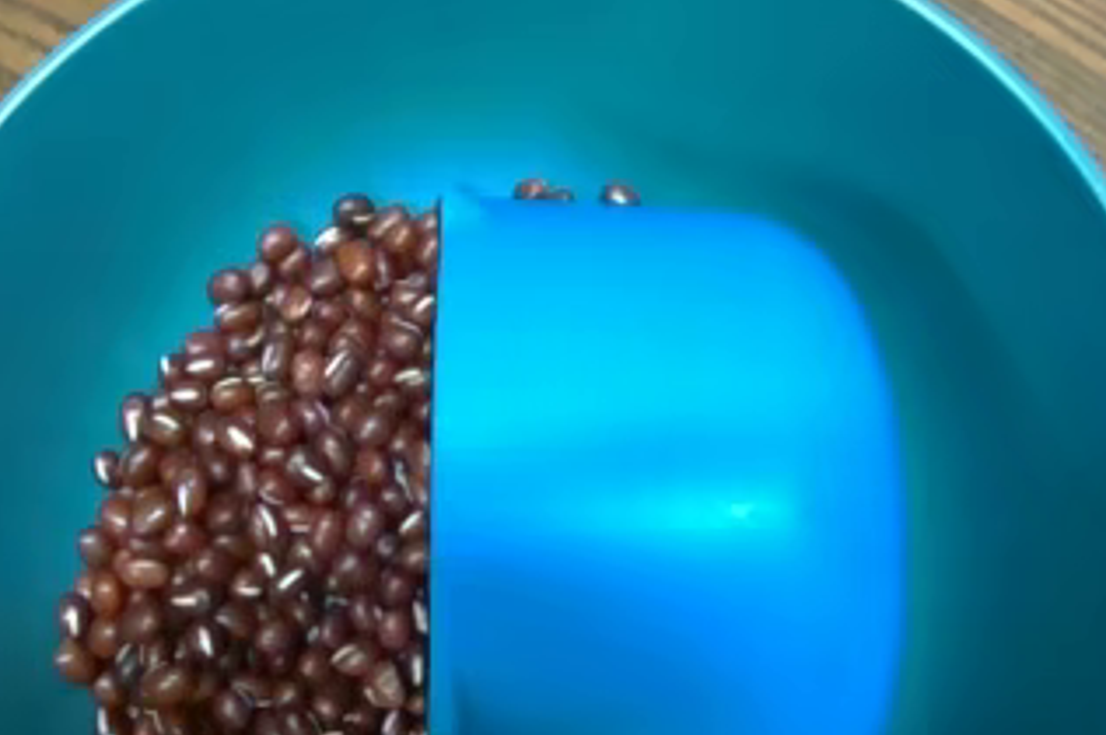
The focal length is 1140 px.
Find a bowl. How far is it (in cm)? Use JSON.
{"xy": [474, 29], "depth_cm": 17.0}
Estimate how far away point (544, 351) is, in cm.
10.9
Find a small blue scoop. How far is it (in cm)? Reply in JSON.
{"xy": [670, 568], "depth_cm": 10.5}
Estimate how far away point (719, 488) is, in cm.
10.6
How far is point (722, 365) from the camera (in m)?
0.110
